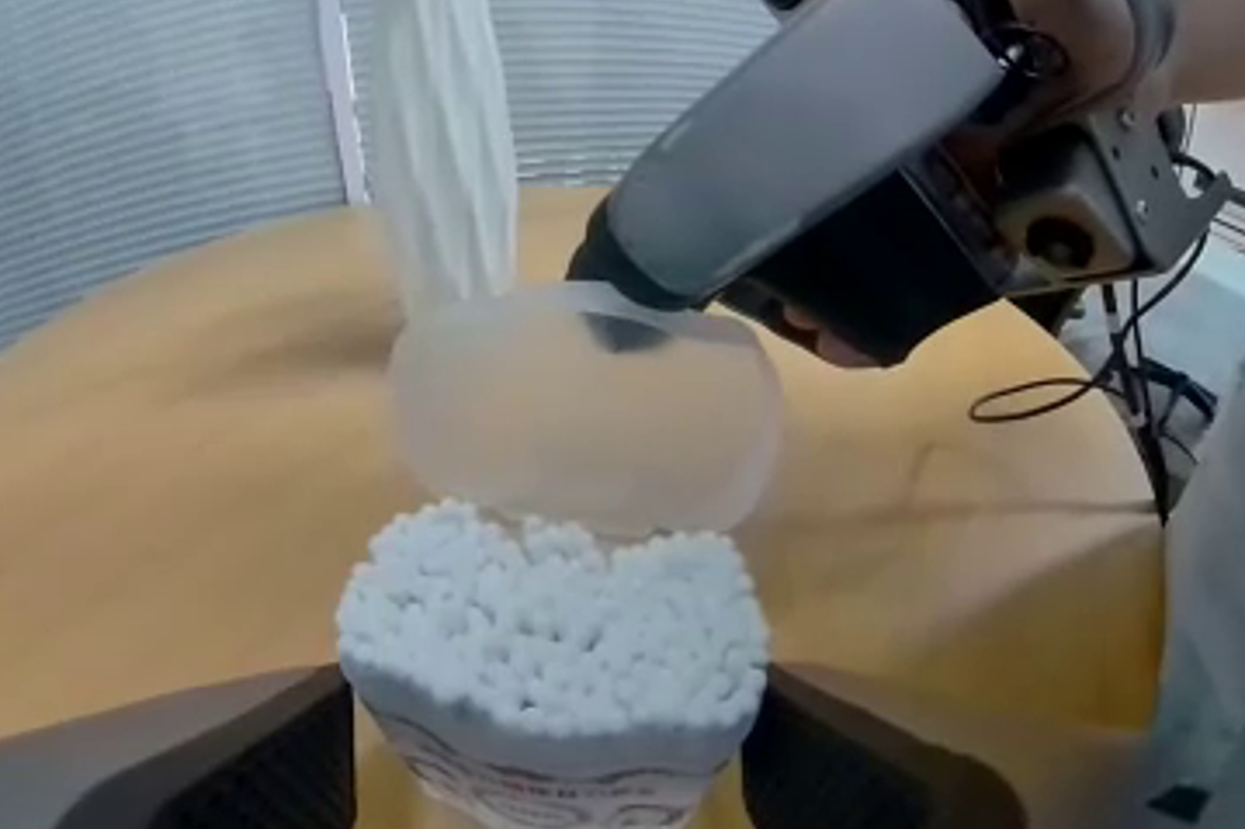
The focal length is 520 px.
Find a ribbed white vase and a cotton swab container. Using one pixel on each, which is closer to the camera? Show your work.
Ribbed white vase: pixel (438, 150), depth: about 21.9 cm
Cotton swab container: pixel (560, 685), depth: about 6.3 cm
Depths: 6.3 < 21.9
Closer: cotton swab container
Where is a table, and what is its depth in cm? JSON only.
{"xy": [78, 525], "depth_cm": 18.8}
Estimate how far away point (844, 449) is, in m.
0.226
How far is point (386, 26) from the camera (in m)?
0.197
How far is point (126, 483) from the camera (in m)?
0.214
